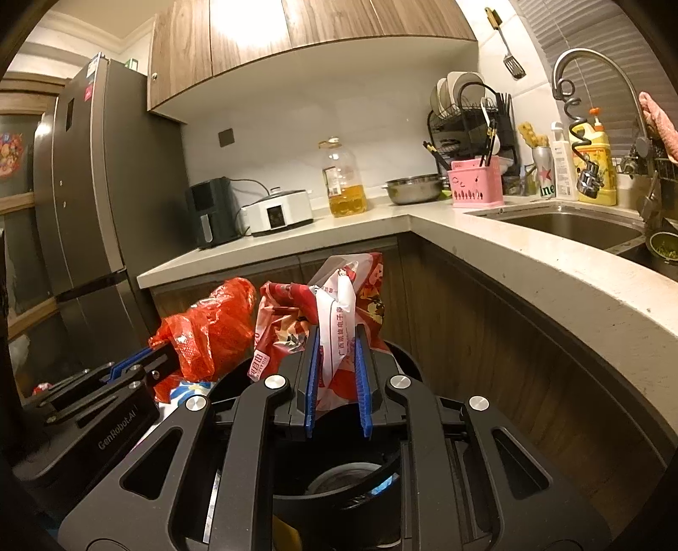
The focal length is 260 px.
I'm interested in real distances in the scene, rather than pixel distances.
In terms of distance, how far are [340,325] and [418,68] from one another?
4.944 feet

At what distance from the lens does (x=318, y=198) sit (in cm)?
123.4

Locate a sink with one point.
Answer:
(568, 224)

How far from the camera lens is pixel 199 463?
1.80 inches

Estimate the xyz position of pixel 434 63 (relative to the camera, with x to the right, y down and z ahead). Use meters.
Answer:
(0.520, -1.079, 0.954)

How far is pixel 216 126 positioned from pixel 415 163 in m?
1.08

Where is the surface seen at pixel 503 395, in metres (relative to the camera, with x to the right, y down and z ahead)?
(0.262, 0.196, 0.305)

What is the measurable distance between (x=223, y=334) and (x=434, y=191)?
1.03 m

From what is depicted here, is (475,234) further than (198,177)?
No

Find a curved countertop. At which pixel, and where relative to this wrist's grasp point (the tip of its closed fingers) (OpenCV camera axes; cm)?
(551, 271), offset (18.5, -3.5, 3.6)

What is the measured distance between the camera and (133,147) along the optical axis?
744mm

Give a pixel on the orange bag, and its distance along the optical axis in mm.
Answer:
[208,326], 147 mm

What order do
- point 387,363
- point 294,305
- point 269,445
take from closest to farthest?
point 269,445, point 387,363, point 294,305

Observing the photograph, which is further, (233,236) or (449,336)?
(233,236)

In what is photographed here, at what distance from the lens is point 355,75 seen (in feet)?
3.46

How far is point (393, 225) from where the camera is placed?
2.297 ft

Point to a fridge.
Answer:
[98,203]

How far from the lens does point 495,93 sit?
27.86 inches

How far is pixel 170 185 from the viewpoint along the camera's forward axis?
1039 millimetres

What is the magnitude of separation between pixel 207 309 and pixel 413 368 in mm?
191

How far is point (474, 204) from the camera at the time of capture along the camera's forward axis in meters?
0.60
